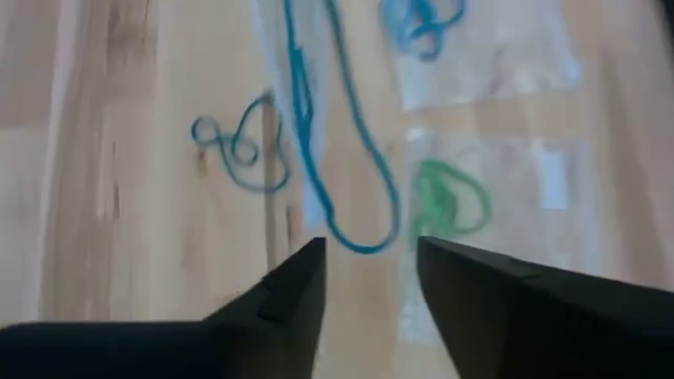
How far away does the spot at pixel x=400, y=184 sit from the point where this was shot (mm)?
269
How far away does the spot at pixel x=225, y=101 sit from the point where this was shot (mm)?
282
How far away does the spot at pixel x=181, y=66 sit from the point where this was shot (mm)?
288
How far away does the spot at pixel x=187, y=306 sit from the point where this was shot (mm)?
251
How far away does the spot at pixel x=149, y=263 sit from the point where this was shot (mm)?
257
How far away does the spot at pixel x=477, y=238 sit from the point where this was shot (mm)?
261
